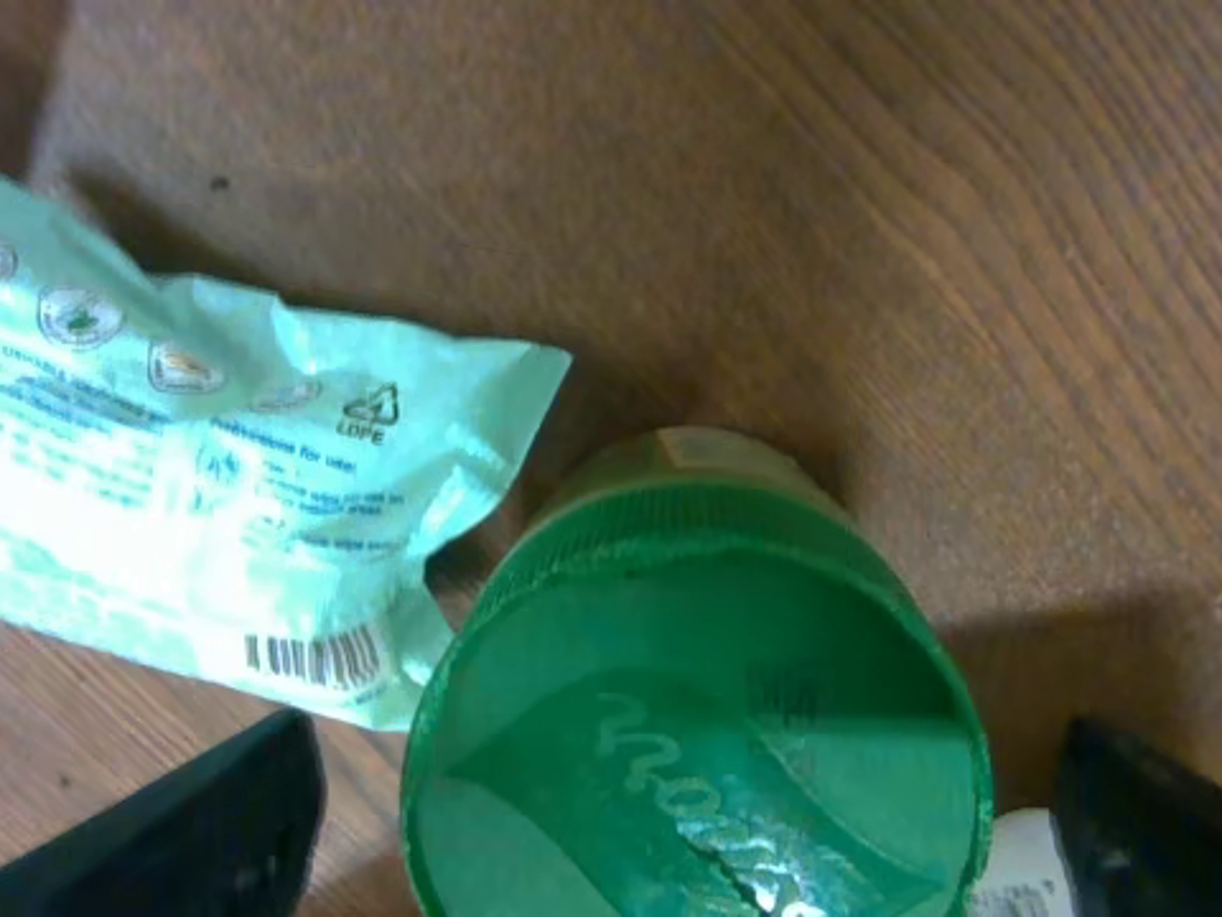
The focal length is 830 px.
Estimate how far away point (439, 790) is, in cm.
9.1
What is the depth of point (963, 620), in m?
0.177
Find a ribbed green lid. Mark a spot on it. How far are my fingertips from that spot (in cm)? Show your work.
Where the fingertips would meet: pixel (673, 759), depth ≈ 9.5 cm
Ribbed green lid: pixel (701, 750), depth ≈ 9.0 cm
Ahead = object depth − fingertip depth = 9.0 − 9.5 = -0.5 cm
Right of the fingertips ≈ 0.3 cm
Down from the fingertips ≈ -0.3 cm
Distance = √(ahead² + right² + down²) = √((-0.5)² + 0.3² + (-0.3)²) = 0.7 cm
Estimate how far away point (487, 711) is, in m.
0.089
